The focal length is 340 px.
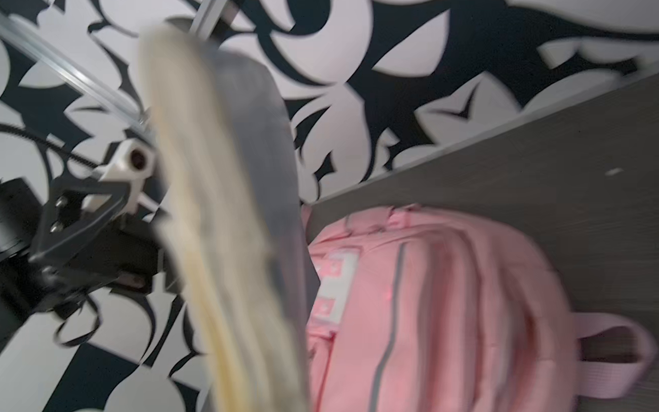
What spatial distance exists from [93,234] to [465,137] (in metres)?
0.55

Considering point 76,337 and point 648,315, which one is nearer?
point 648,315

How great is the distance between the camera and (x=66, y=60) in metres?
0.71

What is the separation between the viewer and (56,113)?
70.4cm

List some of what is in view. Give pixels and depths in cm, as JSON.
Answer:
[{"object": "bag", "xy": [442, 333], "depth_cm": 33.8}]

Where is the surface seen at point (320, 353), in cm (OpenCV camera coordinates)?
(-1.6, 18.6, 45.6)

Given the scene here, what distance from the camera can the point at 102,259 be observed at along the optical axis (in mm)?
264

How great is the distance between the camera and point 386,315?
0.40 meters

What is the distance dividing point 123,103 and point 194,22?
0.38 m

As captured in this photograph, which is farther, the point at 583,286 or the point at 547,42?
the point at 547,42

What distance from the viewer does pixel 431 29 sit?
47.9 centimetres

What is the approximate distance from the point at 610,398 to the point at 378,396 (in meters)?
0.18

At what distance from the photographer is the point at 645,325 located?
0.30m

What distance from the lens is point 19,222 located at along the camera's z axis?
279mm

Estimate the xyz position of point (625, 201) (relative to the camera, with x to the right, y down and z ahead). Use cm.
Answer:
(26.9, -0.2, 36.4)

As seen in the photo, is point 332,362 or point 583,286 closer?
point 583,286

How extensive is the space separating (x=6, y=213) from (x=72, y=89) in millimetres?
618

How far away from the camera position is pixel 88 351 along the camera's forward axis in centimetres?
65.1
